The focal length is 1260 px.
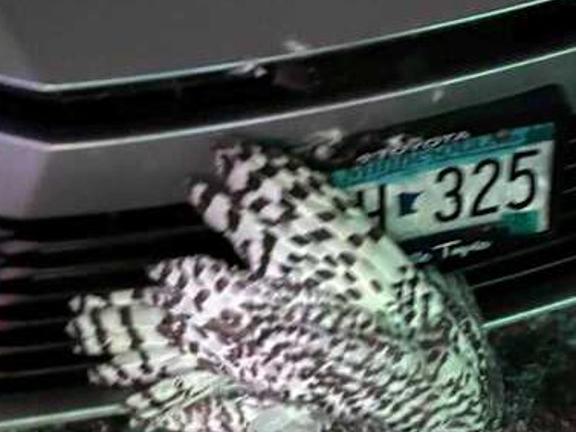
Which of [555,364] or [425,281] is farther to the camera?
[555,364]

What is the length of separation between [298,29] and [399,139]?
0.11 meters

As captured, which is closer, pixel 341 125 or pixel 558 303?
pixel 341 125

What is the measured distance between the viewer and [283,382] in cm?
94

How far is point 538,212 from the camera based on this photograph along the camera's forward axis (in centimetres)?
98

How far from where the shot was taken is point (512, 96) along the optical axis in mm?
885

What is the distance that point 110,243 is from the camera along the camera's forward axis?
95 cm

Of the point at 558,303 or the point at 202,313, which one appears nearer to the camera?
the point at 202,313

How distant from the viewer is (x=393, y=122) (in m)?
0.88

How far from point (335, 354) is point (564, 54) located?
27cm

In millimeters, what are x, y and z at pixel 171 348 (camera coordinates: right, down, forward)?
(-89, 102, 972)

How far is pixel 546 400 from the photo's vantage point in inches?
49.6

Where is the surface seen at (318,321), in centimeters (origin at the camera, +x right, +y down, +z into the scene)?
(2, 8, 90)

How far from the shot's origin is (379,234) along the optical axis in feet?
2.99

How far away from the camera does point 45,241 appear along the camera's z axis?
0.94m

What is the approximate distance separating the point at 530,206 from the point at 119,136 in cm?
33

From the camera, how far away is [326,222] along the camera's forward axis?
0.88m

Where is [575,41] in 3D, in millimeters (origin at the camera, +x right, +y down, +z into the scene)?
(200, -121, 875)

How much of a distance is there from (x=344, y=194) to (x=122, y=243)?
17cm

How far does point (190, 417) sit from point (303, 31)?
0.40 metres

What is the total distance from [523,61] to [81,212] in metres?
0.33
